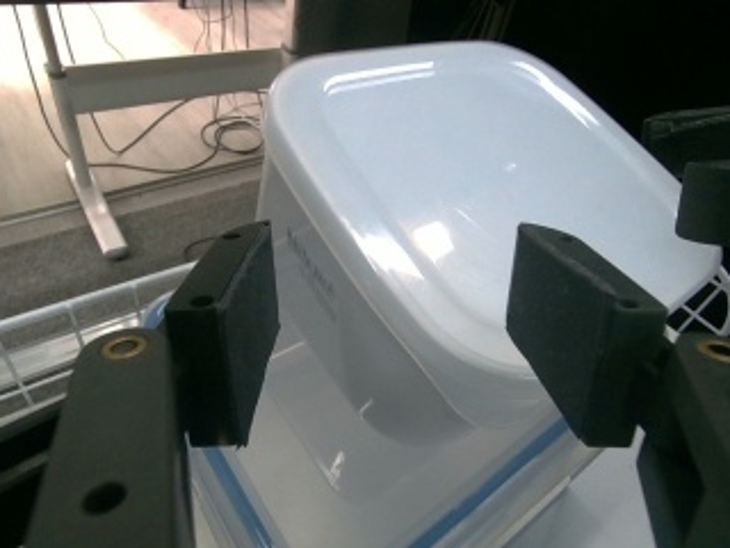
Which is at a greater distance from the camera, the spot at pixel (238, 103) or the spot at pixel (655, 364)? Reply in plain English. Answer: I think the spot at pixel (238, 103).
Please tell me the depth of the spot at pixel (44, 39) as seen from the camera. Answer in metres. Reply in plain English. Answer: 1.24 meters.
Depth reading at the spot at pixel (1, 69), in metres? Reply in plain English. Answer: Roughly 2.01 meters from the viewpoint.
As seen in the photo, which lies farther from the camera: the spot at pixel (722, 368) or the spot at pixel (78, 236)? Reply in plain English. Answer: the spot at pixel (78, 236)
